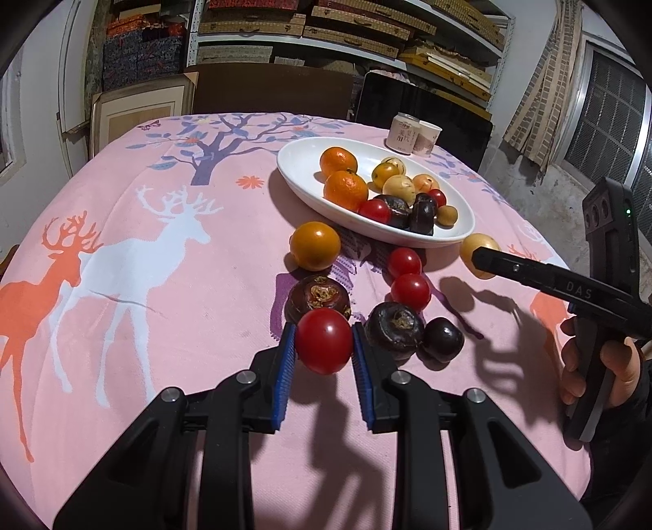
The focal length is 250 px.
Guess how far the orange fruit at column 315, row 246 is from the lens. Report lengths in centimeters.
Estimated at 18.0 cm.
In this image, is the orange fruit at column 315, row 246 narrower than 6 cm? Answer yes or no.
yes
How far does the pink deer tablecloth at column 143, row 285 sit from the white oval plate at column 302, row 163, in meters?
Just about 0.244 m.
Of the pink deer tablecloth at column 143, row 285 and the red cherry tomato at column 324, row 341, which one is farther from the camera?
My answer is the pink deer tablecloth.
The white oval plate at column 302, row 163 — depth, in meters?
Looks like 0.308 m.
